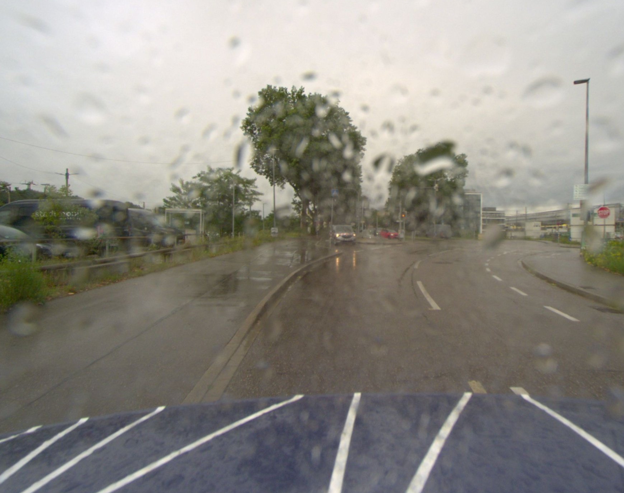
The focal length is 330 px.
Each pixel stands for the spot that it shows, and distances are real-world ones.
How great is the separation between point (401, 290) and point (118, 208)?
12539 millimetres

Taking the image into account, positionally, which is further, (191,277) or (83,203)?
(83,203)

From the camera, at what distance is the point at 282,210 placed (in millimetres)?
78655

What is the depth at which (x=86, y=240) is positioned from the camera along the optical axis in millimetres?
11595

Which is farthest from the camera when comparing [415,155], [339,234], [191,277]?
[415,155]

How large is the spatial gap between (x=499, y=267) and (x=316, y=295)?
878 centimetres

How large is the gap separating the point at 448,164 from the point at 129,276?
71.2 m

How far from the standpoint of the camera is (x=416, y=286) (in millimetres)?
8456

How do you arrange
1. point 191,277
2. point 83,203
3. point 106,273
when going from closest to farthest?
1. point 106,273
2. point 191,277
3. point 83,203

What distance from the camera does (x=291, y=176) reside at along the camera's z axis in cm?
5742

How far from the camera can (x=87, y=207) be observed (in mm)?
13947

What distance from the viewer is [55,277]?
8.15 m

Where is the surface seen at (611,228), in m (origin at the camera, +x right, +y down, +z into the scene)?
(49.19, -2.79, 46.99)

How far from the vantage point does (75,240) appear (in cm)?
1138

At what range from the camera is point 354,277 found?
10.2 metres

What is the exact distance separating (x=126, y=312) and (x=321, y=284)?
4712mm

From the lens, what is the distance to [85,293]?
784 cm

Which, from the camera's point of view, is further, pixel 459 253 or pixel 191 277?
pixel 459 253

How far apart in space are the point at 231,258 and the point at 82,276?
7316 millimetres

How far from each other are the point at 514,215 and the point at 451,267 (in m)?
61.2

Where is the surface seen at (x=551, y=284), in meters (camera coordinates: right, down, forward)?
(6.90, 1.10, 8.57)

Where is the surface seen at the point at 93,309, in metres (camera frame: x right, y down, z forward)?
(-3.84, 1.11, 6.60)

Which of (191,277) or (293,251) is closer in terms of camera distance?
(191,277)
